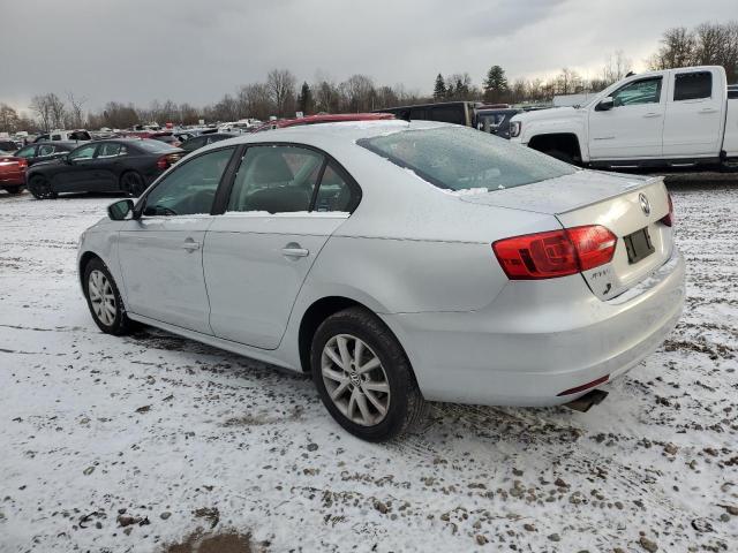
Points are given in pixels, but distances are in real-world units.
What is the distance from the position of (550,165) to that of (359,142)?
1144 millimetres

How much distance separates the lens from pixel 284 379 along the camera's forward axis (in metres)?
3.88

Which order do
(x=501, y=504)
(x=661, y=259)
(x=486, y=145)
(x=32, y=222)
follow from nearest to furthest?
(x=501, y=504)
(x=661, y=259)
(x=486, y=145)
(x=32, y=222)

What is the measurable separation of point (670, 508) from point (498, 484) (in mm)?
695

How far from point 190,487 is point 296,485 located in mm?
501

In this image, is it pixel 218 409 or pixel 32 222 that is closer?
pixel 218 409

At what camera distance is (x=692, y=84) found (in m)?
10.1

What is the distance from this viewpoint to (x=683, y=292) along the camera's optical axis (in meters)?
3.13

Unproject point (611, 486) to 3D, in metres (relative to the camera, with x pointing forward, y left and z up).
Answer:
(2.59, -1.06, -0.92)

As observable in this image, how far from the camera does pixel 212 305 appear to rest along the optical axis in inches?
146

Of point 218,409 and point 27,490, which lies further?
point 218,409

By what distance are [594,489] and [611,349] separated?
63 centimetres

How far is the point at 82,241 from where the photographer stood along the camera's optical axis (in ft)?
16.5

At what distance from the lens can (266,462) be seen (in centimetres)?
295

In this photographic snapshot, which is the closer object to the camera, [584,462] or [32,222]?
[584,462]

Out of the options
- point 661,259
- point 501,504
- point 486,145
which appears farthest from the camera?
point 486,145

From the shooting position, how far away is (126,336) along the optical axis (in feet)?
16.0

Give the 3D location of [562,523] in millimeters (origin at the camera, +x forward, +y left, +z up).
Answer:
(2398, -780, -999)

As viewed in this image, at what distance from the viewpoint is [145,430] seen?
3.31 m

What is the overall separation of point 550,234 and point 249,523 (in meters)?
1.75

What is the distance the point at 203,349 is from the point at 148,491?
179cm

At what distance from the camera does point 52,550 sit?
2.44 m

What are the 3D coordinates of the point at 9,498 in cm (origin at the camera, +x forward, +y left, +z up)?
(279, 168, -104)
